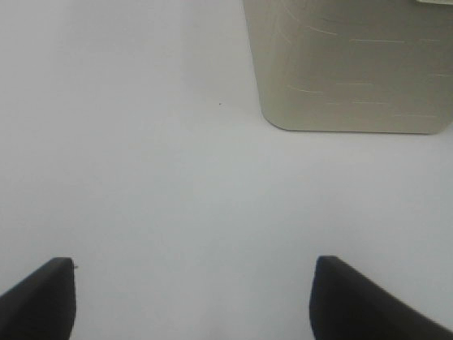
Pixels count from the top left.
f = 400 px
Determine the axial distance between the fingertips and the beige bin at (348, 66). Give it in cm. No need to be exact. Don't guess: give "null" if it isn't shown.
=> Around 27 cm.
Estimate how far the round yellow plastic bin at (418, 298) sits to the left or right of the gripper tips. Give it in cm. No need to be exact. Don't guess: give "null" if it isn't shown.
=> null
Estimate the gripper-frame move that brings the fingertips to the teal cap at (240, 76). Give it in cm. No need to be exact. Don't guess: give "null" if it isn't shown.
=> null
